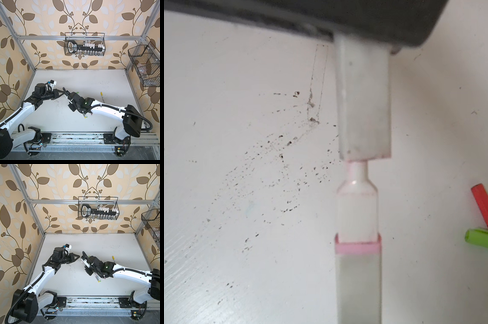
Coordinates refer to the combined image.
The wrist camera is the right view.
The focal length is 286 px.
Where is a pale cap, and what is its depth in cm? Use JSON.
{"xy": [364, 109], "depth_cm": 7.0}
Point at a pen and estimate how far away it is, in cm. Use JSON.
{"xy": [358, 286], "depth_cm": 8.1}
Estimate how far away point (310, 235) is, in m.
0.245
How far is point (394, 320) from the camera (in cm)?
23.0
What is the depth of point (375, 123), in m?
0.071
